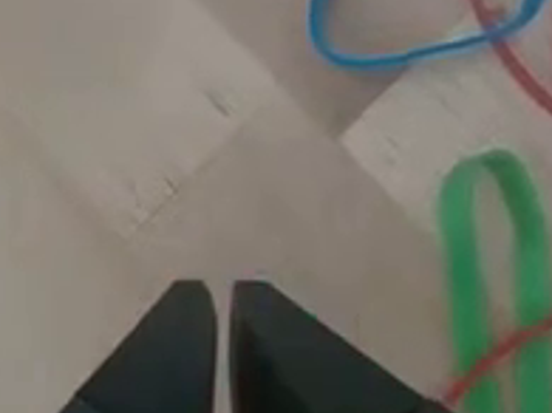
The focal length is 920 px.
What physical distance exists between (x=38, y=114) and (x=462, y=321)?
0.097 m

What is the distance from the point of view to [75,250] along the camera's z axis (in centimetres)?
19.4

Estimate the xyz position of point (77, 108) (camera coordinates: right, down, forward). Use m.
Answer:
(-0.043, -0.021, 0.194)

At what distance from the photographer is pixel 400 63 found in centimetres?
18.2

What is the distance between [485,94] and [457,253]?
0.099 feet

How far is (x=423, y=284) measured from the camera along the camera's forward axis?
0.596 feet

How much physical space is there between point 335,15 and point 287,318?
0.101 m

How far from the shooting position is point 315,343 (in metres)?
0.090

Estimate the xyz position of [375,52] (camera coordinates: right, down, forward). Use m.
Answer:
(0.018, -0.030, 0.183)

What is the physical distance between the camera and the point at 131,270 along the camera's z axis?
19.2 cm

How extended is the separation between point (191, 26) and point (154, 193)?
3.5 cm

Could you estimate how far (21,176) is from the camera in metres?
0.197

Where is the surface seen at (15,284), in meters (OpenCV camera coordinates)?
(-0.057, 0.017, 0.197)

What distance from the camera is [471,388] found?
0.590 ft

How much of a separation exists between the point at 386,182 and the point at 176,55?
50mm

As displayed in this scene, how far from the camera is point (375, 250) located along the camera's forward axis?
0.601 feet

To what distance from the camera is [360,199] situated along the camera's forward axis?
184 millimetres

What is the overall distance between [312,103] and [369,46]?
0.050 feet
